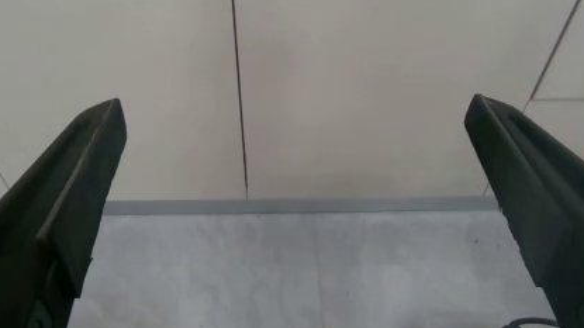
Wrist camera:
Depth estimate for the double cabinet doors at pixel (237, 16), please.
roughly 21.2 inches
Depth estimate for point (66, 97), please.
roughly 23.9 inches
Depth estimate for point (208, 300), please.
roughly 30.9 inches
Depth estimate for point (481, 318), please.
roughly 30.9 inches
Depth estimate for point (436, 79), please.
roughly 24.9 inches
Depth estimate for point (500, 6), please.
roughly 21.8 inches
